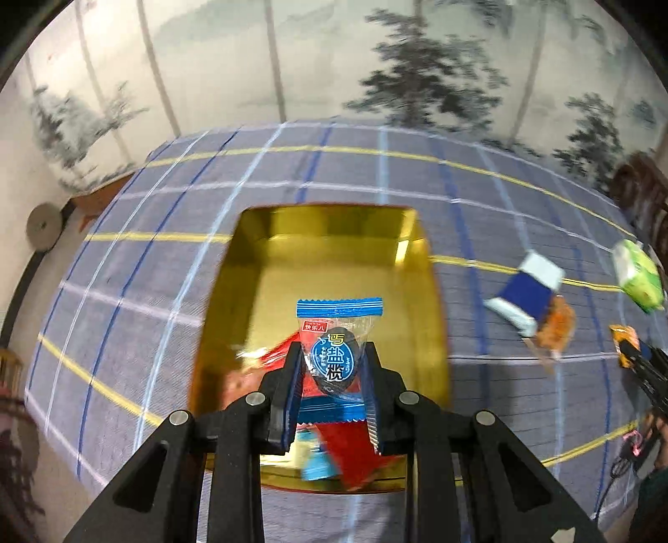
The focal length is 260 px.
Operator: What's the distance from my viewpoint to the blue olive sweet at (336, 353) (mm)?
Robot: Estimated at 109 millimeters.
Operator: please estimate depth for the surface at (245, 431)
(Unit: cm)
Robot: 6.1 centimeters from the camera.
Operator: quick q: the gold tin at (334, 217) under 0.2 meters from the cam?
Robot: no
